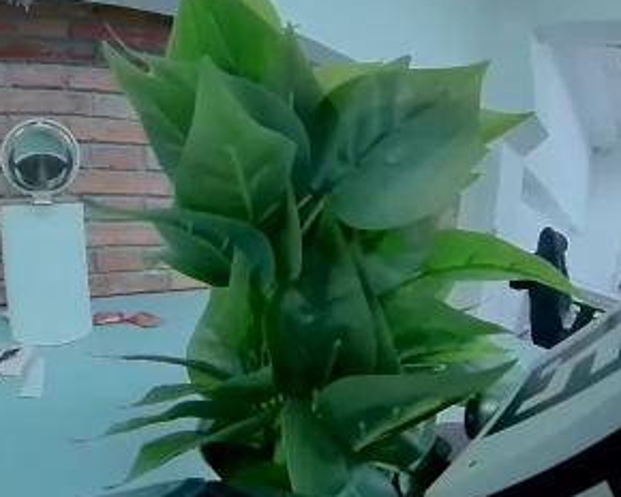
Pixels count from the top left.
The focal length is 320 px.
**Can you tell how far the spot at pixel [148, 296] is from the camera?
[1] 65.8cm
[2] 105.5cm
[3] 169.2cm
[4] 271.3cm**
1

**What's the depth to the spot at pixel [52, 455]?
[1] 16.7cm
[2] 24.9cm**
1

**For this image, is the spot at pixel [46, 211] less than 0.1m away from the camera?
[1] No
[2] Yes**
1

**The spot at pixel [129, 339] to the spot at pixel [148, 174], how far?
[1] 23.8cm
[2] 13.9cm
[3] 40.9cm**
3

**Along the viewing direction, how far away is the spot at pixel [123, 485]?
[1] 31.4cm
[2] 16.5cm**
2

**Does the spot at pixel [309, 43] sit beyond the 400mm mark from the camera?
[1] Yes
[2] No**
1

